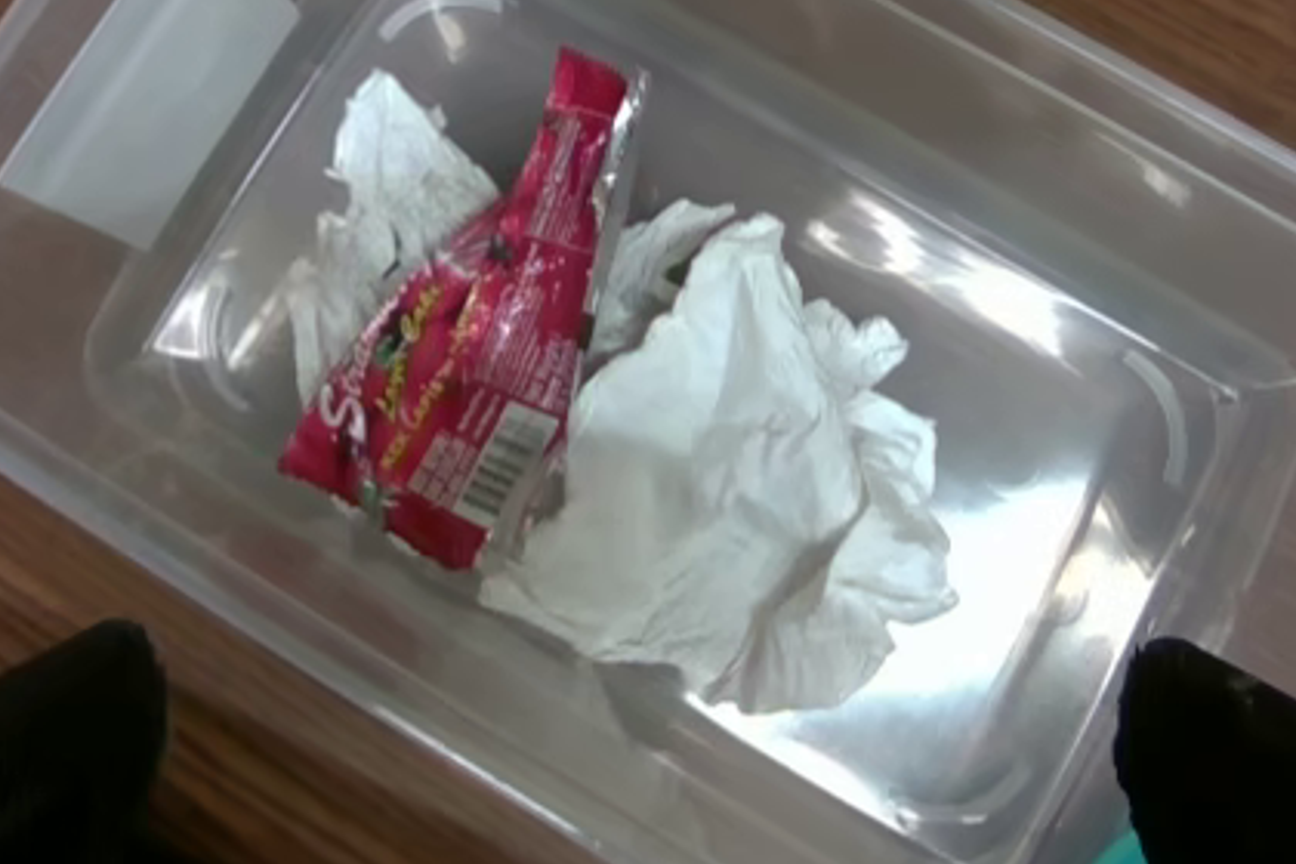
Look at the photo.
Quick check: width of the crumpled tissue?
My estimate is 4.0 inches.

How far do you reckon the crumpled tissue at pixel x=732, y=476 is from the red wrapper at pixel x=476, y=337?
Approximately 3.0 inches.

